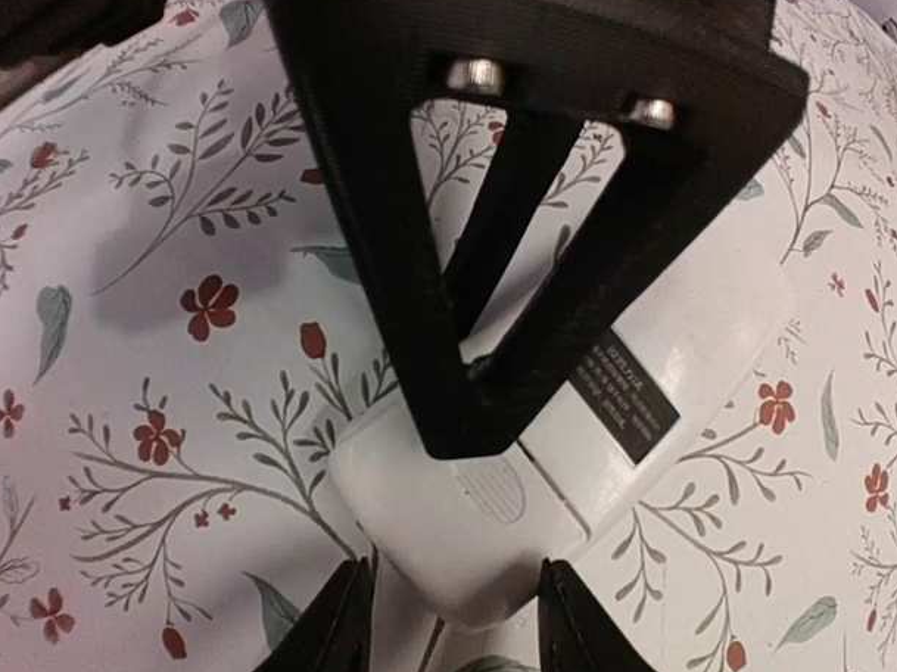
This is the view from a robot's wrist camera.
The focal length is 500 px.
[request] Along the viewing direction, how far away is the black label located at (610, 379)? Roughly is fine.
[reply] 0.11 m
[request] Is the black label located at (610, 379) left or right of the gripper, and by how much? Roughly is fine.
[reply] right: 0.03 m
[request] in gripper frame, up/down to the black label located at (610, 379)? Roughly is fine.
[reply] up: 0.03 m
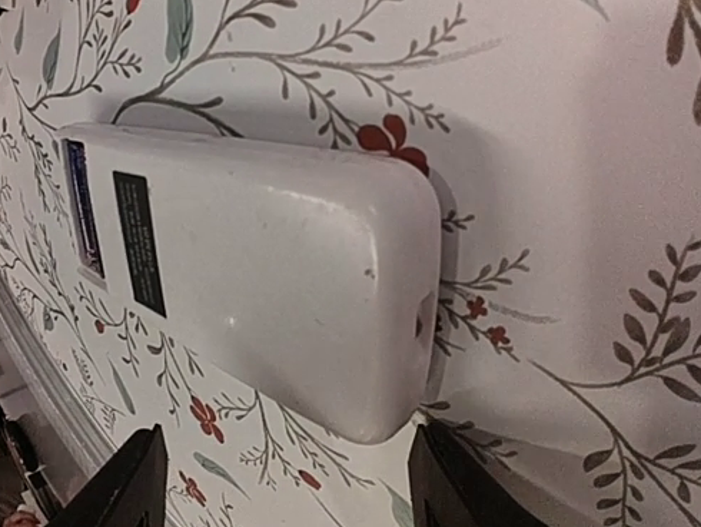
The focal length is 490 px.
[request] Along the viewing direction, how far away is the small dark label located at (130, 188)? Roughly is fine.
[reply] 0.12 m
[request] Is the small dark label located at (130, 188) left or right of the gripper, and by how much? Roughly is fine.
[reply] left: 0.04 m
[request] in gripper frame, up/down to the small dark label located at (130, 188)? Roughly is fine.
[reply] up: 0.04 m
